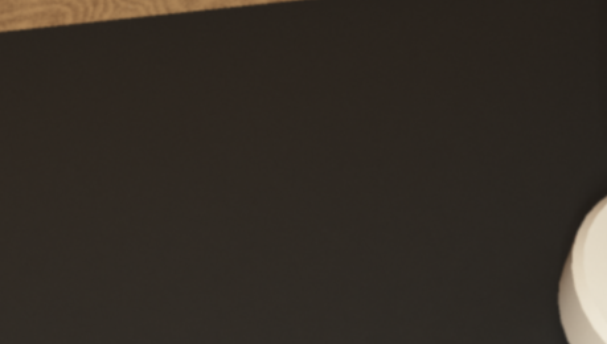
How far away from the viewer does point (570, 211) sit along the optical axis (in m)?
0.636

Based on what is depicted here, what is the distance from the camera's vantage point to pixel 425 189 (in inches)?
25.12

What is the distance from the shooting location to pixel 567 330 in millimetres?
586

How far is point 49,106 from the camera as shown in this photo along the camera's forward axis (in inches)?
25.75

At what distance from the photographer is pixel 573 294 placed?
575mm

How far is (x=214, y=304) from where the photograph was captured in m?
0.589

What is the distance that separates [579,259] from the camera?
57.8cm
